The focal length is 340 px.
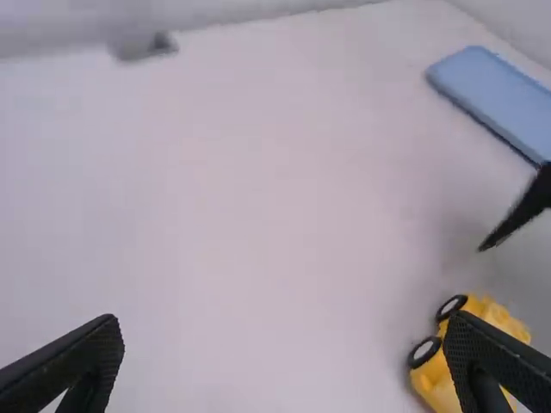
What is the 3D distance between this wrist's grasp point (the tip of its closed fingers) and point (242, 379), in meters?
0.116

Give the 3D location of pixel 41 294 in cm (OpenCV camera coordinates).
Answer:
(-13.2, 4.6, 18.1)

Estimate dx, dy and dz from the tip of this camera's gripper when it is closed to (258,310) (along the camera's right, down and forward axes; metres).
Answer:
(-0.016, 0.030, 0.122)

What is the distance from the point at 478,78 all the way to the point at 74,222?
613 millimetres

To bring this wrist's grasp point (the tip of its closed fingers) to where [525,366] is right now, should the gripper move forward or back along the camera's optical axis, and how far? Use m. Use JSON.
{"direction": "back", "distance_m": 0.030}

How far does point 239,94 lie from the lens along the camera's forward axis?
1.108 feet

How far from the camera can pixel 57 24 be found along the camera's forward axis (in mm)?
293

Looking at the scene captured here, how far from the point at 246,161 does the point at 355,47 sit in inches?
12.33

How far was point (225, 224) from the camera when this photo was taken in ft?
0.805

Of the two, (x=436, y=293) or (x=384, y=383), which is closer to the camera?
(x=384, y=383)

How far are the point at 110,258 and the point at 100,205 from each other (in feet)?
0.134

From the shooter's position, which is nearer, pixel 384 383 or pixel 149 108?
pixel 384 383

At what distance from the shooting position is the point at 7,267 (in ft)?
0.603

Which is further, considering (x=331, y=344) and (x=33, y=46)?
(x=33, y=46)

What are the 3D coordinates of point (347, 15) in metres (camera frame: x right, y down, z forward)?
(0.106, -0.321, 0.549)

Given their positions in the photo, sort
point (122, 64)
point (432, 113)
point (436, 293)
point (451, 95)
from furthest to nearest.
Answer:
point (451, 95) → point (432, 113) → point (122, 64) → point (436, 293)

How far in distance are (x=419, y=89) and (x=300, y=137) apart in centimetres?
25.4

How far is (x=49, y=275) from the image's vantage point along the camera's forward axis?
0.188m

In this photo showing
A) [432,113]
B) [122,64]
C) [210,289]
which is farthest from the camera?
[432,113]

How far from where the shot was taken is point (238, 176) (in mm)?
275

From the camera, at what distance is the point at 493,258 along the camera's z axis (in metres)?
0.321

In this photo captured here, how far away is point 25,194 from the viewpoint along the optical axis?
0.688ft

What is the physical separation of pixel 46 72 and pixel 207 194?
17.1 cm

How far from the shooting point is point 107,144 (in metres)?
0.252

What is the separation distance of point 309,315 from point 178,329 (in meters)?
0.085

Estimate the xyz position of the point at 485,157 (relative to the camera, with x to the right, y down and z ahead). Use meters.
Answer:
(0.262, -0.068, 0.430)

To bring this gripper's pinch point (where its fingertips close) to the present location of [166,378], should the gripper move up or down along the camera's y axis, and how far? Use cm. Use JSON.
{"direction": "down", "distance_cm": 5.6}
